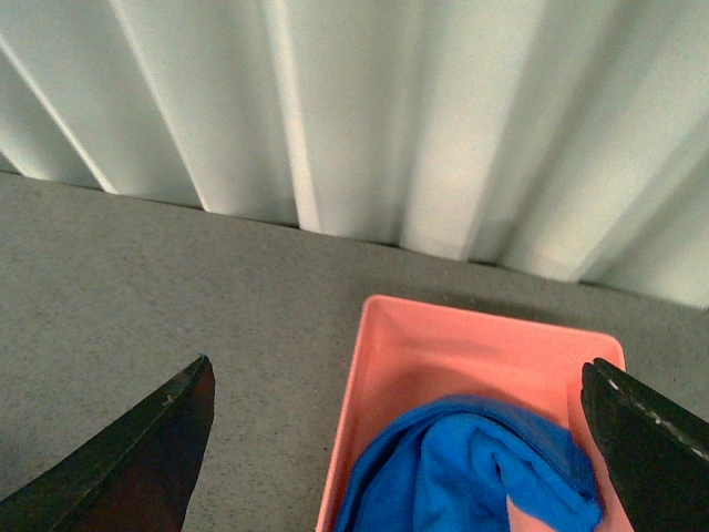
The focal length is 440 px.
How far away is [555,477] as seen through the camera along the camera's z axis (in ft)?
1.23

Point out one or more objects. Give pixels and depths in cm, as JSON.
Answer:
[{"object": "towel", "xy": [472, 471], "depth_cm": 38.8}, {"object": "bin", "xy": [443, 349], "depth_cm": 49.9}]

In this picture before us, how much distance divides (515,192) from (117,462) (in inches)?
19.81

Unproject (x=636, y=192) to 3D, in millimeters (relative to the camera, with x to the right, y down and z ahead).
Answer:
(271, -76, 419)

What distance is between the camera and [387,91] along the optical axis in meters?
0.42

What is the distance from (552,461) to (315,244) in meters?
0.38

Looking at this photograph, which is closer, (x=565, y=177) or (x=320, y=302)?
(x=565, y=177)

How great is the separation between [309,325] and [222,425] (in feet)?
0.49

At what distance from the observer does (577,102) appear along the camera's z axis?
396 millimetres

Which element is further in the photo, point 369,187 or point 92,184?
point 92,184

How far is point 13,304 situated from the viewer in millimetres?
554

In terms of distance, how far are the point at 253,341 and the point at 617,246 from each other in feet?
1.49

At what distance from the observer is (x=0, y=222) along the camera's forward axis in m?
0.62

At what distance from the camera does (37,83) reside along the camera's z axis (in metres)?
0.49

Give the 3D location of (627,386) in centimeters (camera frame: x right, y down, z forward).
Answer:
(5.4, 2.3, 8.7)

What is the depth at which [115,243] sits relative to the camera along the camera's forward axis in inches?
23.86

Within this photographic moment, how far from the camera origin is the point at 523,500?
15.09 inches

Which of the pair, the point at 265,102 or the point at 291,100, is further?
the point at 265,102
